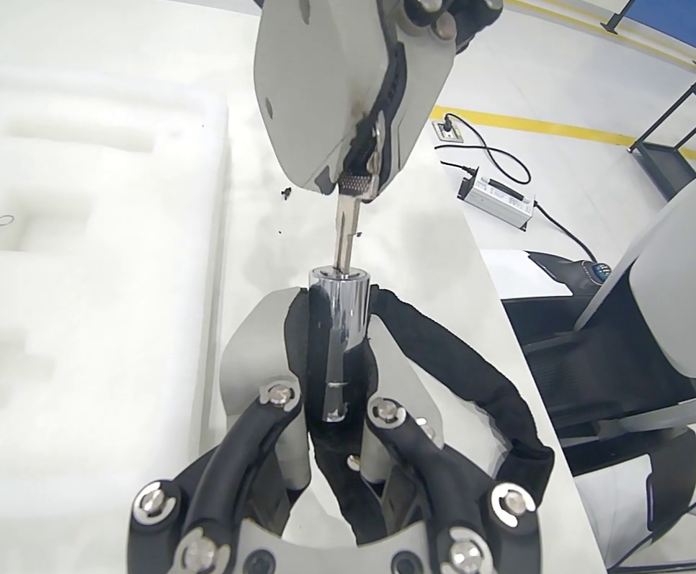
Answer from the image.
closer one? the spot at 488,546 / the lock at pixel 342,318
It looks like the spot at 488,546 is nearer.
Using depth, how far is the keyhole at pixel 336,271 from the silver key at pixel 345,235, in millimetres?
Roughly 12 mm in a straight line.
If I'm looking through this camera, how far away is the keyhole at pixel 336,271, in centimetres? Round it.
Somewhere near 11 cm.
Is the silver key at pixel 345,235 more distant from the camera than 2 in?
yes
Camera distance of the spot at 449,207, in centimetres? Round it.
It's about 37 cm away.
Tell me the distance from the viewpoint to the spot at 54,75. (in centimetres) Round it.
Somewhere near 26 cm.
